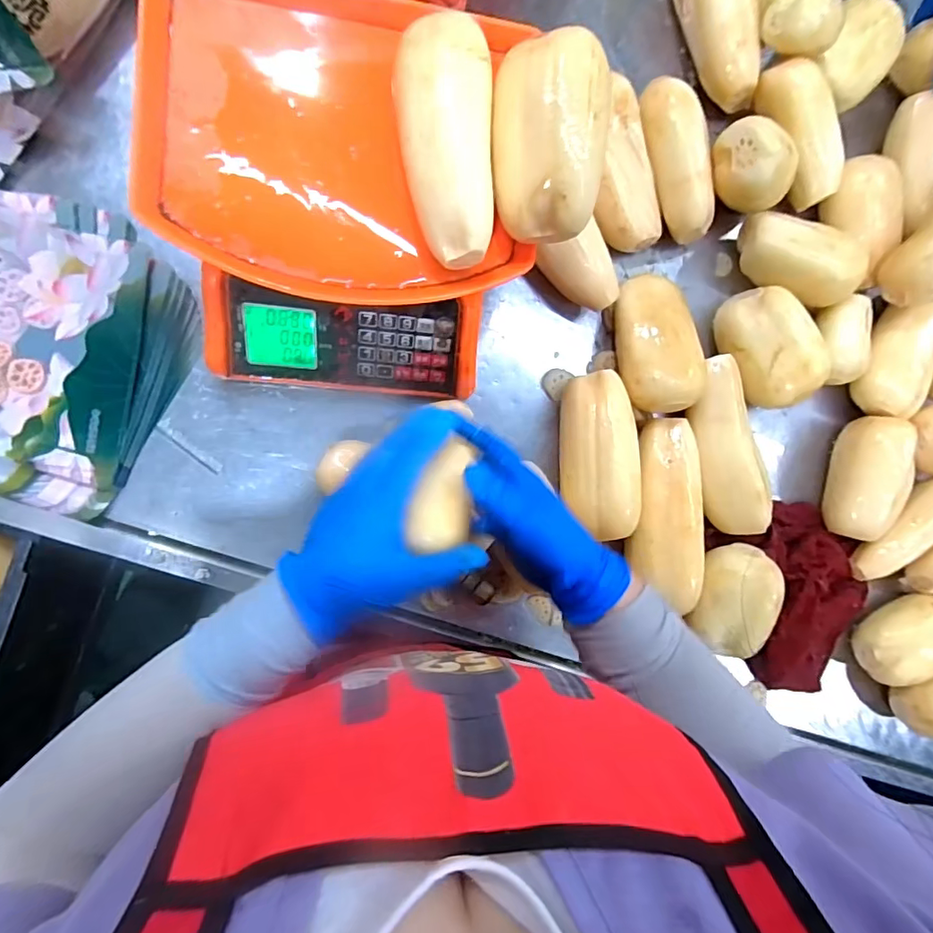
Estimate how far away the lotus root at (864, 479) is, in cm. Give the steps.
Edge pixels: (869, 415), (869, 542)
True size: about 13.8 cm
Size in the image = 542 - 415 = 127 px
Focal length: about 510 px
Depth = focal length * true size / size in the image = 510 * 13.8 / 127 = 55.4 cm
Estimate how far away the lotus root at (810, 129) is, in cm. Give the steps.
Edge pixels: (778, 62), (830, 196)
True size: about 14.7 cm
Size in the image = sqrt((830 - 778)^2 + (196 - 62)^2) = 144 px
Depth = focal length * true size / size in the image = 510 * 14.7 / 144 = 52.1 cm
